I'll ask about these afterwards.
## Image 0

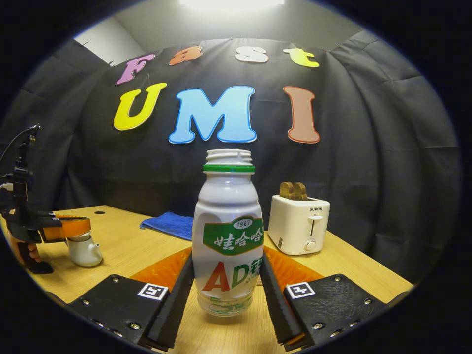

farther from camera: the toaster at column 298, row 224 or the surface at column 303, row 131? the surface at column 303, row 131
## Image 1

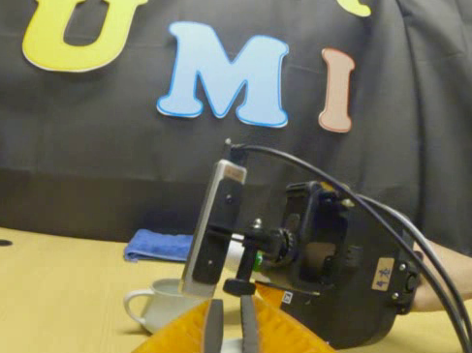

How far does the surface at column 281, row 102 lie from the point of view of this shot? 0.915 m
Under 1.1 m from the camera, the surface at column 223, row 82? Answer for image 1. yes
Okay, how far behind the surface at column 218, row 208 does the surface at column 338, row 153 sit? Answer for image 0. 0.474 m
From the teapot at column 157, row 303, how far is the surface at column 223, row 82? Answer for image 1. 0.715 m
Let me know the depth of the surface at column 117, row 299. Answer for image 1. 0.430 m
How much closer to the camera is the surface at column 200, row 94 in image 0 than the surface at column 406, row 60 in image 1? 0.430 m
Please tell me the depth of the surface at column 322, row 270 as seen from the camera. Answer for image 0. 0.263 m
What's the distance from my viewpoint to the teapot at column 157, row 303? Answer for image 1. 0.327 m
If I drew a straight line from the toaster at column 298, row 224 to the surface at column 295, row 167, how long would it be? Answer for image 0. 0.298 m
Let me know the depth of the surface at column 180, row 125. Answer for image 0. 0.575 m
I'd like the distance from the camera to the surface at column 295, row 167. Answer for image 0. 0.577 m
